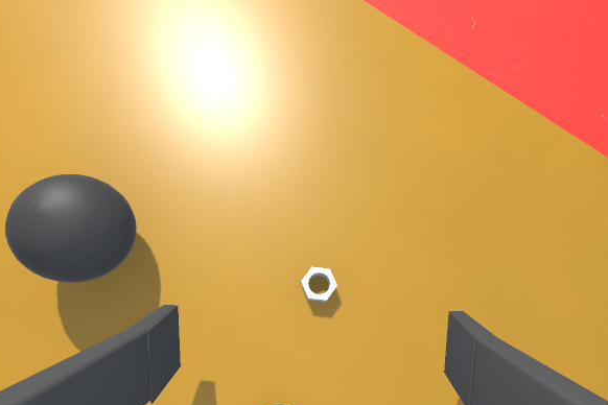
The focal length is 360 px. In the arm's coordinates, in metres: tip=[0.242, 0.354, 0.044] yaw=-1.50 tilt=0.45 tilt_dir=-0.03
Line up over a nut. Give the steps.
Nut: at (324, 274)
Where the gripper would land: (310, 339)
Gap right in the picture ≈ 0.005 m
Gap up in the picture ≈ 0.026 m
Picture right, in the arm's axes = (cos(yaw), sin(yaw)) = (cos(-1.50), sin(-1.50)) = (0.071, -0.997)
Picture up, in the arm's axes = (-sin(yaw), cos(yaw)) = (0.997, 0.071)
Move = gap right * picture right + gap up * picture up = 0.005 * (0.071, -0.997) + 0.026 * (0.997, 0.071) = (0.026, -0.003) m
New position = tip + move = (0.242, 0.354) + (0.026, -0.003) = (0.268, 0.351) m
Distance to move = sqrt(0.026^2 + (-0.003)^2) = 0.026 m
Lined up before moving (within 0.02 m)? 0.026 >= 0.02, so no
